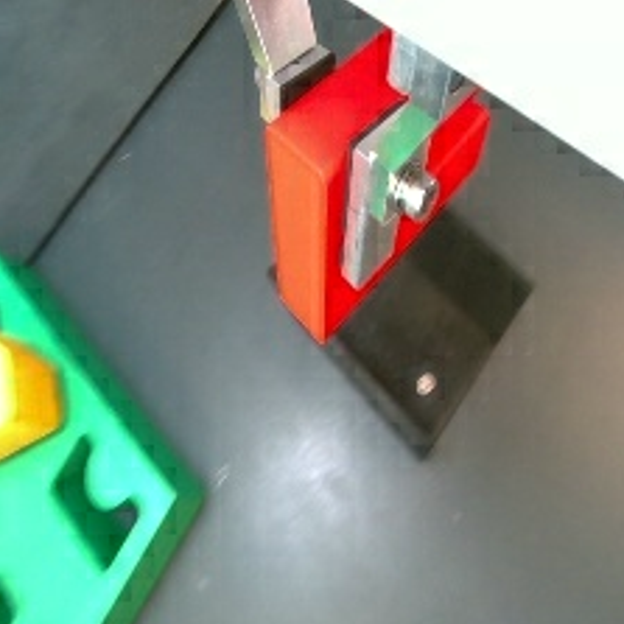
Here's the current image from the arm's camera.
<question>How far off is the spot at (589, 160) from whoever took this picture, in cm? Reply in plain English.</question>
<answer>From the lens, the spot at (589, 160) is about 31.5 cm away.</answer>
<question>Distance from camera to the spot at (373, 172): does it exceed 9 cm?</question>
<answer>Yes.</answer>
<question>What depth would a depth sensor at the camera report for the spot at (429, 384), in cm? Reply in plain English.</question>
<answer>The range from the camera to the spot at (429, 384) is 29.3 cm.</answer>
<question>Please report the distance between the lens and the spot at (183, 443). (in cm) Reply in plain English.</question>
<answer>In this image, the depth of the spot at (183, 443) is roughly 32.8 cm.</answer>
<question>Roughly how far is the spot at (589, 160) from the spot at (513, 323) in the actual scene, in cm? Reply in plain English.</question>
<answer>The estimated distance from the spot at (513, 323) to the spot at (589, 160) is 10.7 cm.</answer>
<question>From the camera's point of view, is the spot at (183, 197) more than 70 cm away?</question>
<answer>No.</answer>
